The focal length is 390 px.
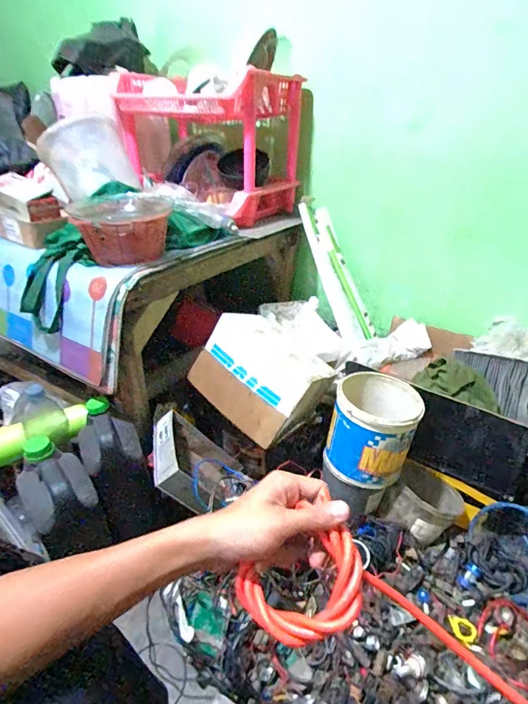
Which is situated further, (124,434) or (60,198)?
(60,198)

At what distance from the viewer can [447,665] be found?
0.684 m

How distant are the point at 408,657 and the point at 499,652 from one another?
185mm

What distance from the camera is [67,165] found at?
97.0cm

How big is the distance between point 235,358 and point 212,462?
0.262m

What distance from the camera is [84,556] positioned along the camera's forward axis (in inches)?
12.69

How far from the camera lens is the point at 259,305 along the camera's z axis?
4.052 ft

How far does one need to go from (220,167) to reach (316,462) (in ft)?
2.818

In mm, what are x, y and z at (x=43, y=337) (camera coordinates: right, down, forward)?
(-474, -31, 841)

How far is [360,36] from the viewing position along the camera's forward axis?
50.00 inches

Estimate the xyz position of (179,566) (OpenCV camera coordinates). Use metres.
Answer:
(-0.069, 0.176, 0.321)

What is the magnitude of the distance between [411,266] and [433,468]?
0.576m

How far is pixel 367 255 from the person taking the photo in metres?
1.210

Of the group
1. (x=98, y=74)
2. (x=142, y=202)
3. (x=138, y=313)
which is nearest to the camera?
(x=138, y=313)

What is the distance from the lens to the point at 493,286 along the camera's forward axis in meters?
1.069

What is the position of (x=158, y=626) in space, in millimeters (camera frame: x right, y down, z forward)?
(-205, 535, 762)

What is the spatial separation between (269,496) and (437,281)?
39.32 inches

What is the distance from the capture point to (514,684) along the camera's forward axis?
684 millimetres

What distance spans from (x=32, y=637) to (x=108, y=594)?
5.2 cm

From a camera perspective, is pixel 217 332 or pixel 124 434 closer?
pixel 124 434

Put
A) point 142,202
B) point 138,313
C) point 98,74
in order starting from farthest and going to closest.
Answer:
point 98,74 → point 142,202 → point 138,313

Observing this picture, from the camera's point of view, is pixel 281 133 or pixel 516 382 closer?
pixel 516 382

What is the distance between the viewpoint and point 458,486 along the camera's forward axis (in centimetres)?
91.3
